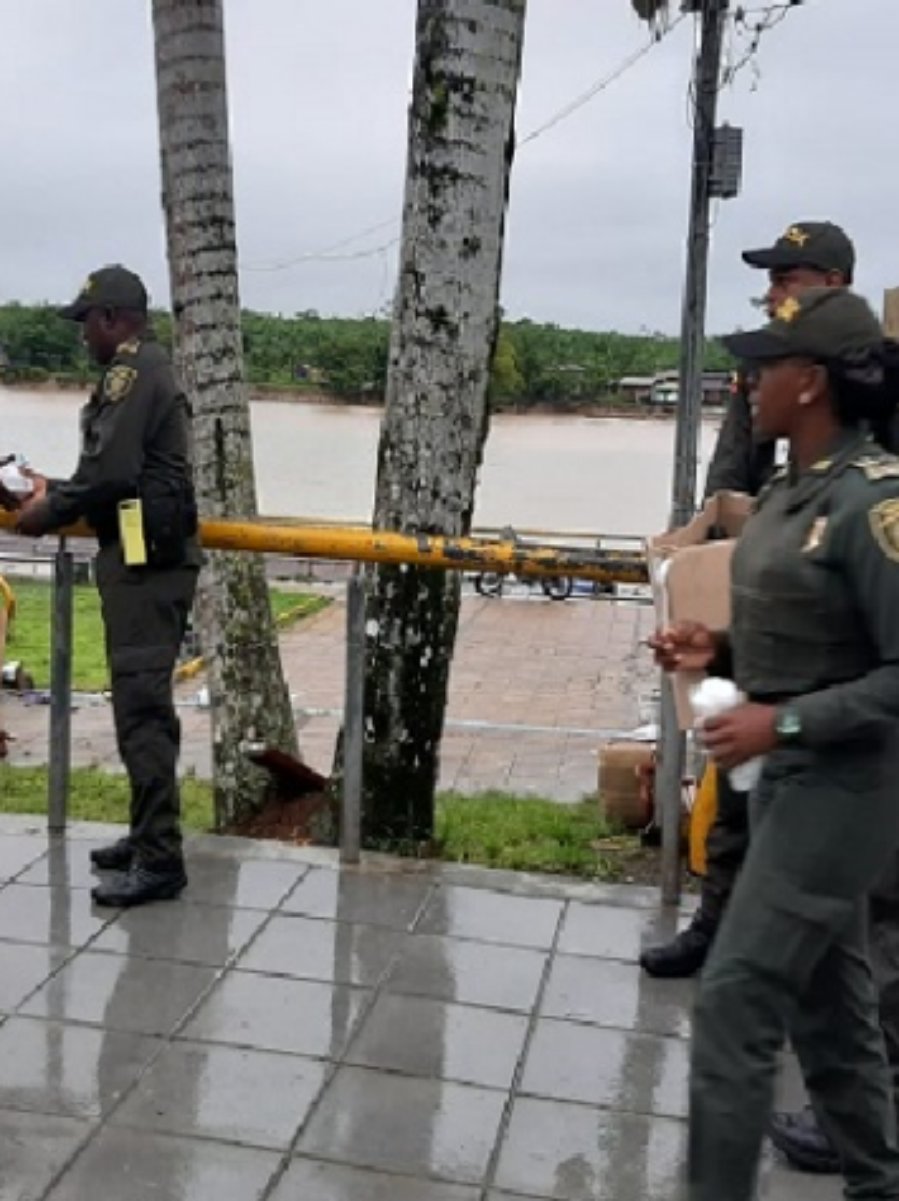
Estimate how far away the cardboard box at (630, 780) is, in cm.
674.6
